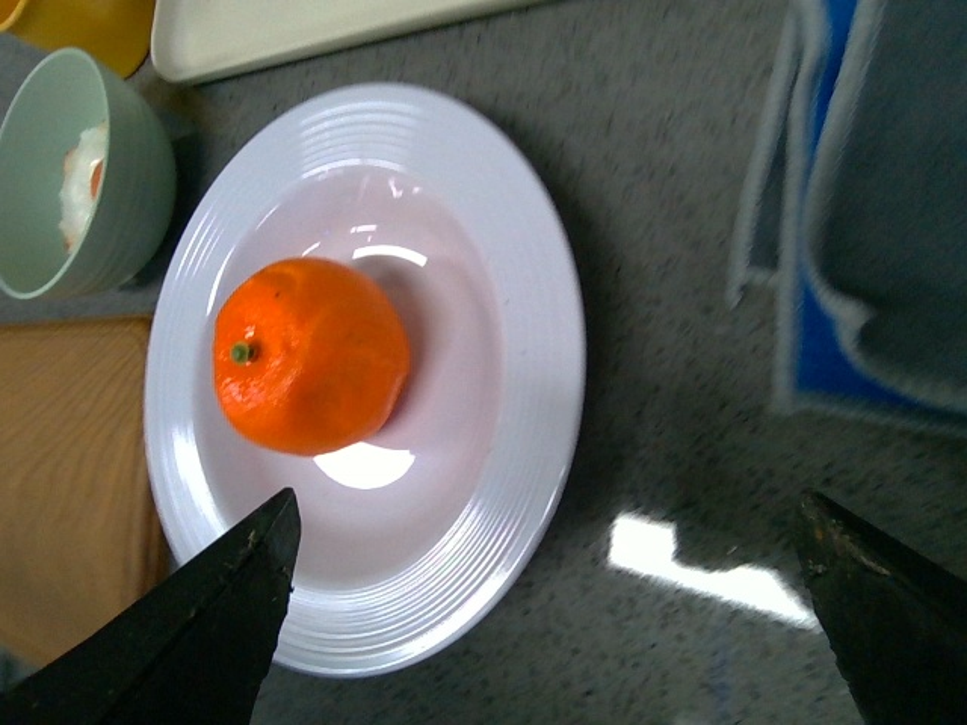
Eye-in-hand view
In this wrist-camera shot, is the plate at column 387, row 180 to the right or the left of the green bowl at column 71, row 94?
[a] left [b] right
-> b
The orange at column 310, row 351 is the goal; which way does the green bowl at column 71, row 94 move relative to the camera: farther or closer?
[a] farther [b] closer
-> b
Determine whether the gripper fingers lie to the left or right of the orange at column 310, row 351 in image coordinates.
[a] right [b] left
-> a
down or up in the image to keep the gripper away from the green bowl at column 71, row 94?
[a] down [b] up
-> a
